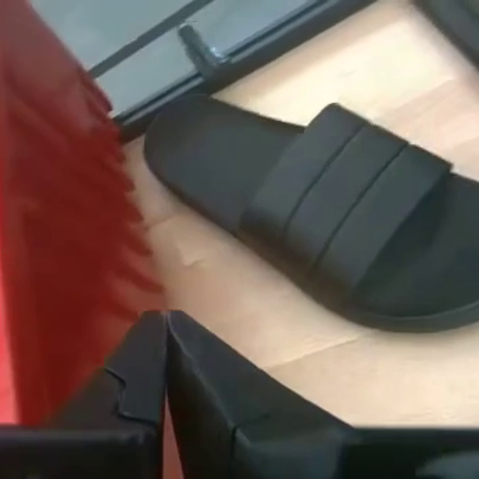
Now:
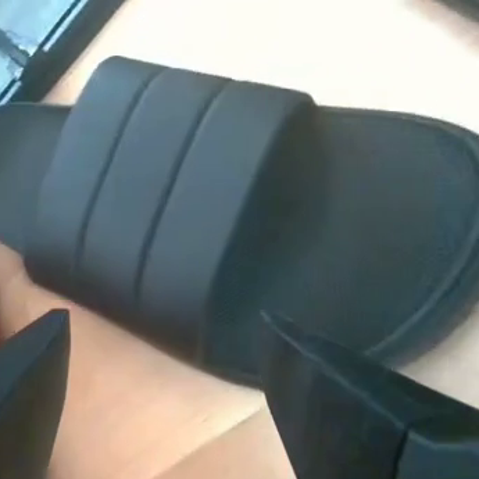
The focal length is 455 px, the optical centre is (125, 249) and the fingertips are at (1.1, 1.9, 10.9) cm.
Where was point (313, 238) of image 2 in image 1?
[429, 247]
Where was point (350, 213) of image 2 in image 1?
[456, 238]
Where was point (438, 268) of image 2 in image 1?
out of view
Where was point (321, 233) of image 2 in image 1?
[435, 246]
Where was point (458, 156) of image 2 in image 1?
out of view
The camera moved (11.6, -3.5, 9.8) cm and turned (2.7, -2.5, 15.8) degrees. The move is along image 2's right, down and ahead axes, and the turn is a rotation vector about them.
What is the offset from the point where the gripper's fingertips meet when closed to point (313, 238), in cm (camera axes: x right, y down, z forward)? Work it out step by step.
In image 1: (429, 247)
Lens distortion: small
Corrected for the turn = (429, 247) rotated by (-2.7, 2.5, -15.8) degrees = (448, 181)
Disparity in x = 448 − 313 = 135 px
Pixels from centre = 448 − 125 = 323 px
Depth = (focal length × move right − pixels from centre × move ahead) ÷ disparity = (455 × 11.6 − 323 × 9.8) ÷ 135 = (5278 − 3165.4) ÷ 135 = 2112.6 ÷ 135 = 15.6 cm
Right of the camera = (x − centre x) × depth ÷ focal length = (313 − 125) × 15.6 ÷ 455 = 6.4 cm
Down from the camera = (y − centre y) × depth ÷ focal length = (238 − 249) × 15.6 ÷ 455 = -0.4 cm
From the fingertips = (right, down, depth) − fingertips = (6.4, -0.4, 15.6) − (1.1, 1.9, 10.9) = (5.3, -2.3, 4.7) cm
Would the fingertips close on that exact spot? no
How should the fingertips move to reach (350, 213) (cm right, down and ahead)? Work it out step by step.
In image 1: (456, 238)
Lens distortion: small
Corrected for the turn = (456, 238) rotated by (-2.7, 2.5, -15.8) degrees = (472, 164)
Disparity in x = 472 − 350 = 122 px
Pixels from centre = 472 − 125 = 347 px
Depth = (focal length × move right − pixels from centre × move ahead) ÷ disparity = (455 × 11.6 − 347 × 9.8) ÷ 122 = (5278 − 3400.6) ÷ 122 = 1877.4 ÷ 122 = 15.4 cm
Right of the camera = (x − centre x) × depth ÷ focal length = (350 − 125) × 15.4 ÷ 455 = 7.6 cm
Down from the camera = (y − centre y) × depth ÷ focal length = (213 − 249) × 15.4 ÷ 455 = -1.2 cm
From the fingertips = (right, down, depth) − fingertips = (7.6, -1.2, 15.4) − (1.1, 1.9, 10.9) = (6.5, -3.1, 4.5) cm
Would the fingertips close on that exact spot? no
